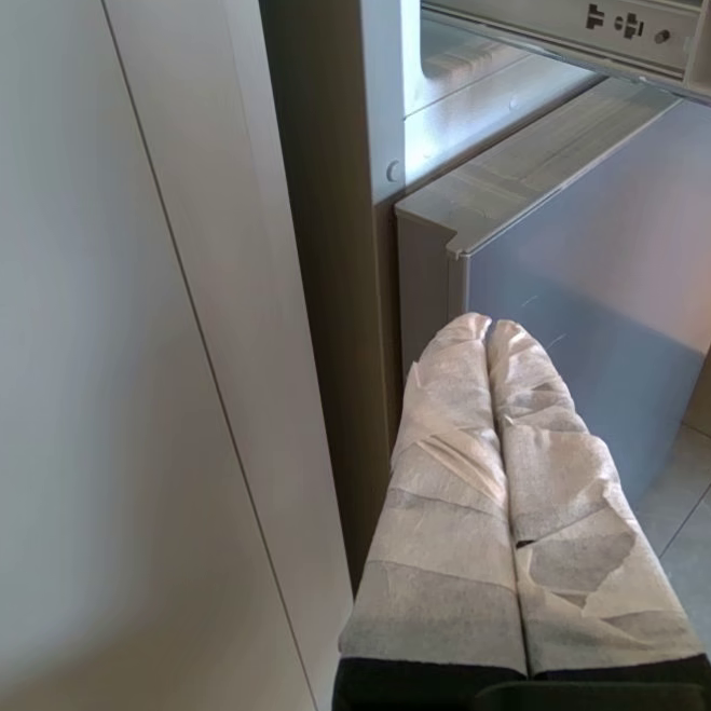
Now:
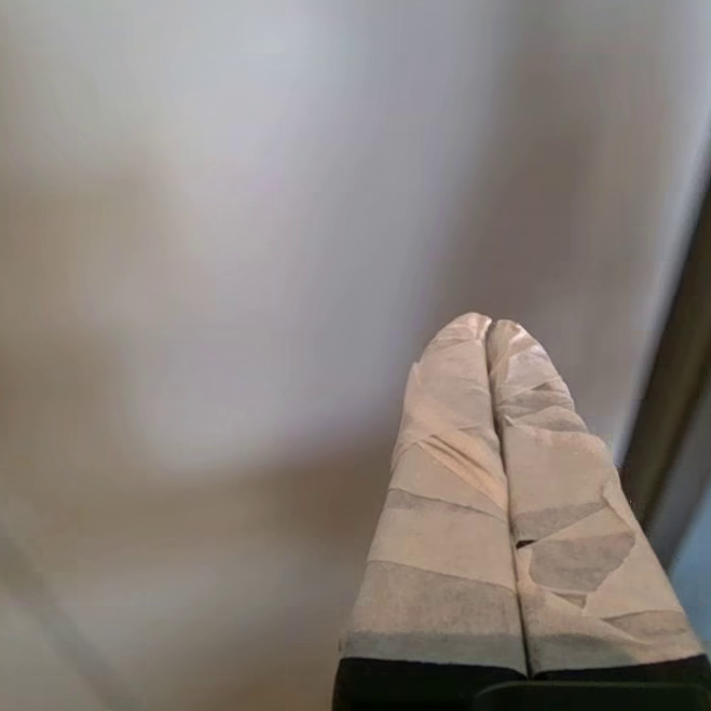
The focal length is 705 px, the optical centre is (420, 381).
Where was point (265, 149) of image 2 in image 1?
hidden
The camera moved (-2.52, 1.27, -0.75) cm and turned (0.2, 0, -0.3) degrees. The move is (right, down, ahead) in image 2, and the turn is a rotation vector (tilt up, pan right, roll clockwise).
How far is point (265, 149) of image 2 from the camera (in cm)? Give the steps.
Same point in image 1: hidden, so can't triangulate
Estimated depth ≈ 35.2 cm
